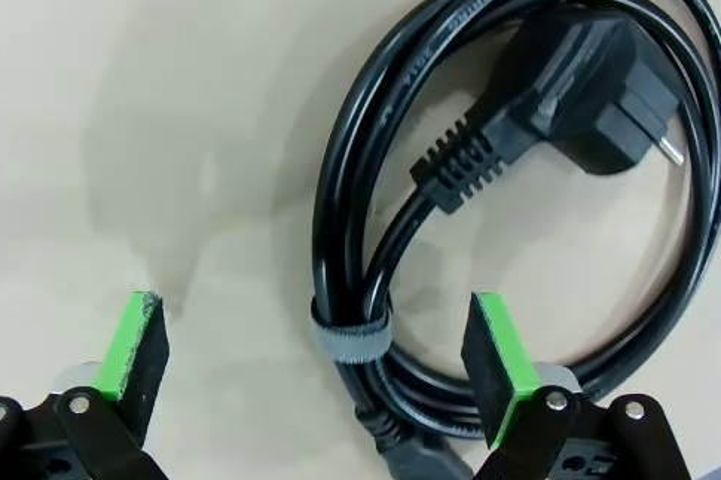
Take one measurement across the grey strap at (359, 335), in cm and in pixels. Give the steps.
True size ≈ 2.1 cm
Opposite edges: (314, 330), (392, 339)
Size in pixels = √((392 - 314)² + (339 - 330)²) = 79 px
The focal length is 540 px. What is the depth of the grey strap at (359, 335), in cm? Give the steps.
Distance from the camera = focal length · true size / size in pixels = 540 · 2.1 / 79 = 14.4 cm
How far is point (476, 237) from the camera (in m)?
0.15
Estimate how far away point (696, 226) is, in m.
0.14
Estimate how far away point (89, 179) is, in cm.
13.9
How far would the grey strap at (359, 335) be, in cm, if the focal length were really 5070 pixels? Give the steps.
Distance from the camera = focal length · true size / size in pixels = 5070 · 2.1 / 79 = 134.8 cm
